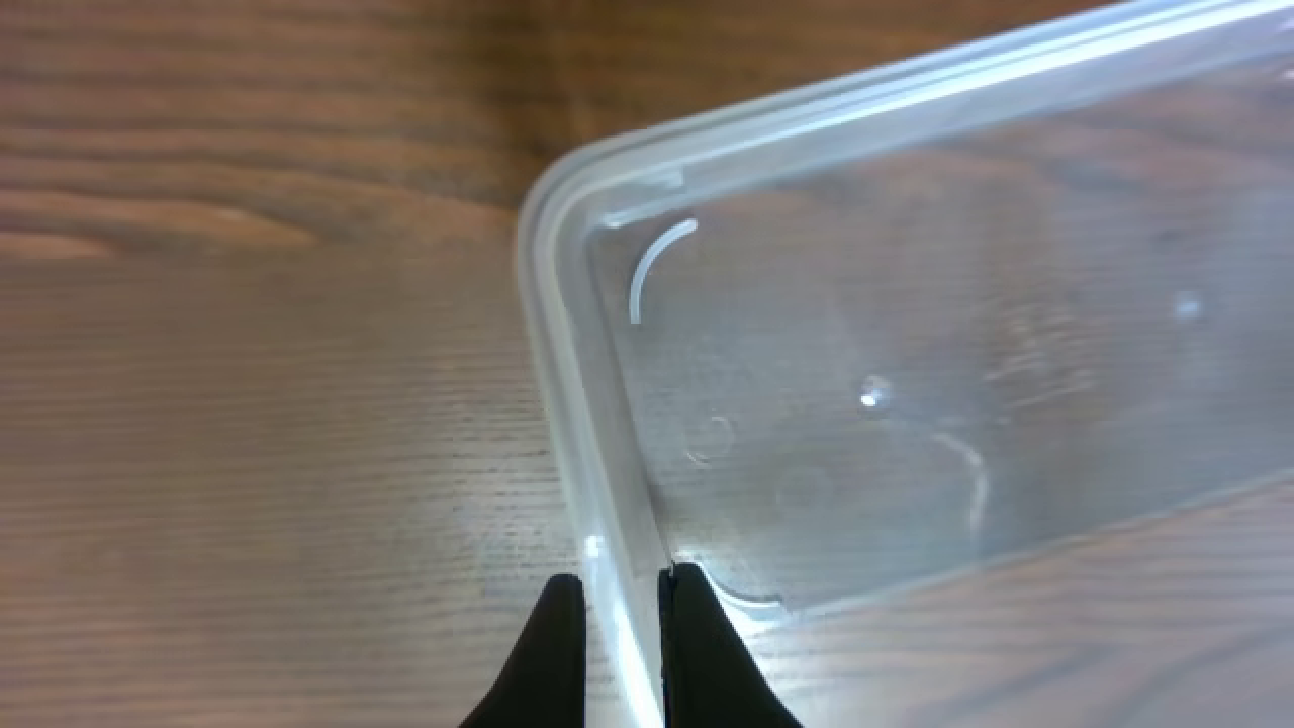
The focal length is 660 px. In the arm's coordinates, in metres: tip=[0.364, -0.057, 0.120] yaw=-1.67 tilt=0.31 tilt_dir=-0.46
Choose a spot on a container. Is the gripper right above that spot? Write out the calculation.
Container: pixel (910, 292)
Where the gripper would land: (605, 402)
Offset right in the image ≈ 0.106 m
Offset up in the image ≈ 0.038 m
Image right, in the arm's axes = (cos(yaw), sin(yaw)) = (cos(-1.67), sin(-1.67)) = (-0.099, -0.995)
Image up, in the arm's axes = (-sin(yaw), cos(yaw)) = (0.995, -0.099)
Move = offset right × image right + offset up × image up = 0.106 × (-0.099, -0.995) + 0.038 × (0.995, -0.099) = (0.027, -0.109) m
Goal = tip + move = (0.364, -0.057) + (0.027, -0.109) = (0.391, -0.166) m
Length of the move = √(0.027² + (-0.109)²) = 0.112 m
Lined up (within 0.02 m)? 0.112 ≥ 0.02, so no
